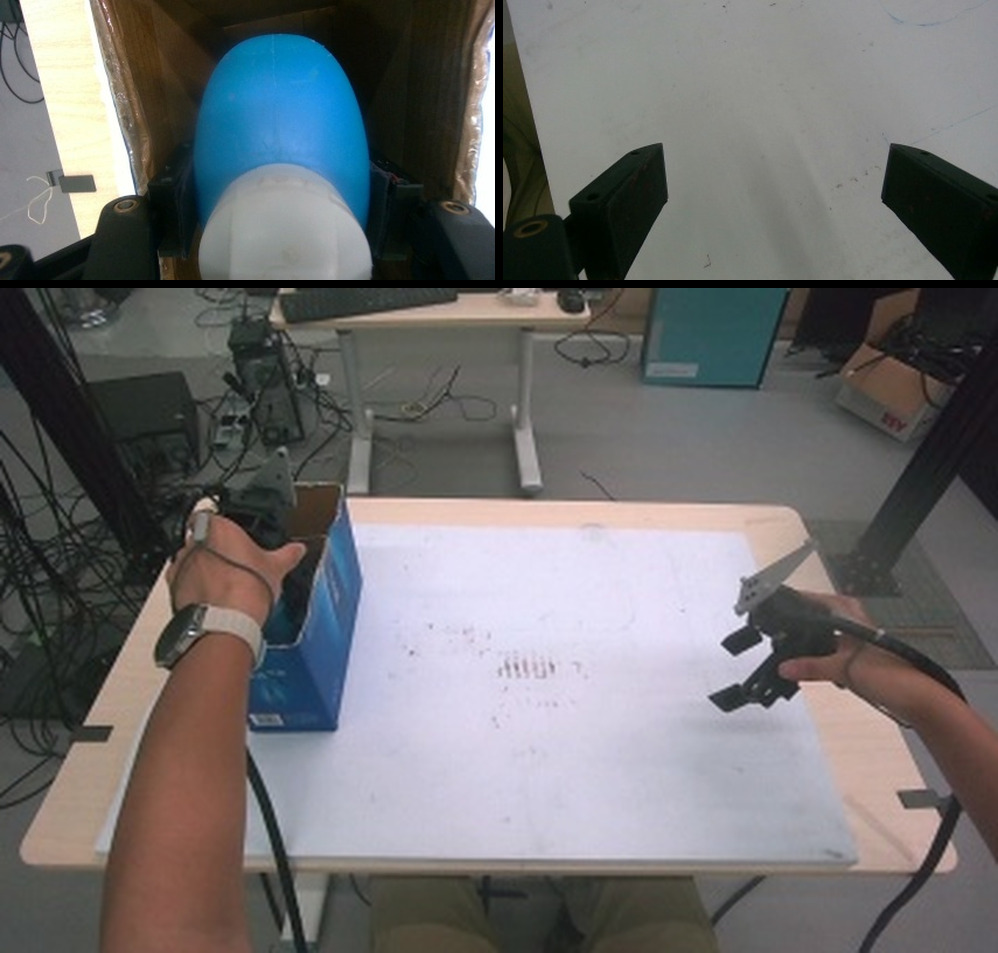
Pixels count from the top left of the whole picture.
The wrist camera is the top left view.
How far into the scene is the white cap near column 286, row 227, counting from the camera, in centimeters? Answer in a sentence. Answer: I'd estimate 5.1 centimeters.
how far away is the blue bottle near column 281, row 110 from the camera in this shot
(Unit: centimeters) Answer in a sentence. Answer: Its depth is about 6.9 centimeters.
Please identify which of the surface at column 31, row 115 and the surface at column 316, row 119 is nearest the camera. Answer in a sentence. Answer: I'd say the surface at column 316, row 119.
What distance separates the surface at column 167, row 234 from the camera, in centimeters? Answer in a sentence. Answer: It's about 7.2 centimeters away.
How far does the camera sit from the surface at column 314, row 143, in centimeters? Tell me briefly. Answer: Close to 6.9 centimeters.
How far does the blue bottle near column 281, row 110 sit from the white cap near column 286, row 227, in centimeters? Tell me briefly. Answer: Around 3.2 centimeters.
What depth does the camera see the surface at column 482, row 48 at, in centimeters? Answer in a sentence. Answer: It's 6.1 centimeters away.
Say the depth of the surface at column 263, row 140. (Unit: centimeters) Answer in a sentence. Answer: The depth is 6.8 centimeters.
